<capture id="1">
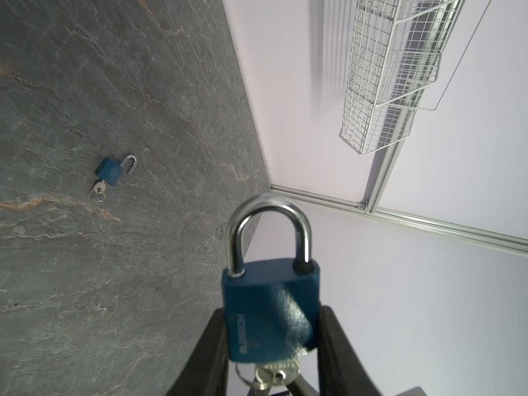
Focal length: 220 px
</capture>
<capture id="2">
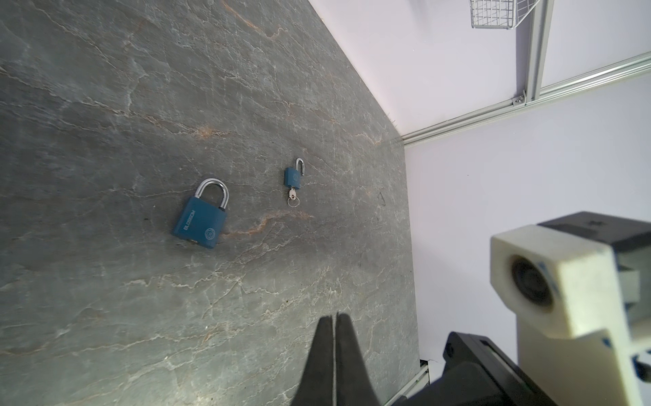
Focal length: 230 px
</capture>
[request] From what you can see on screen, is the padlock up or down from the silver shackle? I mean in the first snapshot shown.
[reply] down
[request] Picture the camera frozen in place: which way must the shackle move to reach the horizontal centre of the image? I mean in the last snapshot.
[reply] right
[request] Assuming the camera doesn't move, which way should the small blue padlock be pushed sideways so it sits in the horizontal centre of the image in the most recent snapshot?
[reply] right
